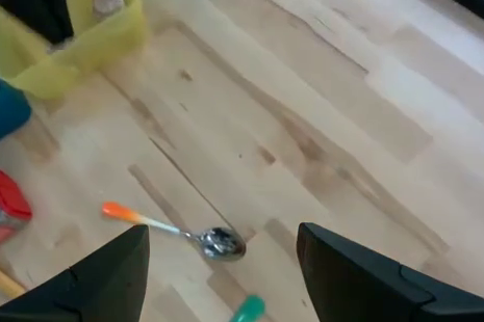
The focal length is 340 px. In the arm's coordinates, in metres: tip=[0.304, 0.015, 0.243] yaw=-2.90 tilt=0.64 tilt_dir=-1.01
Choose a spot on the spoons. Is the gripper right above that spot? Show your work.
Spoons: pixel (180, 231)
Going straight down, the gripper lands at: (265, 260)
Gap right in the picture ~ -0.088 m
Gap up in the picture ~ 0.032 m
Picture right, in the arm's axes = (cos(yaw), sin(yaw)) = (cos(-2.90), sin(-2.90)) = (-0.971, -0.239)
Picture up, in the arm's axes = (-sin(yaw), cos(yaw)) = (0.239, -0.971)
Move = gap right * picture right + gap up * picture up = -0.088 * (-0.971, -0.239) + 0.032 * (0.239, -0.971) = (0.093, -0.010) m
New position = tip + move = (0.304, 0.015) + (0.093, -0.010) = (0.397, 0.005) m
Length of the move = sqrt(0.093**2 + (-0.010)**2) = 0.094 m
Lined up (within 0.02 m)? 0.094 >= 0.02, so no
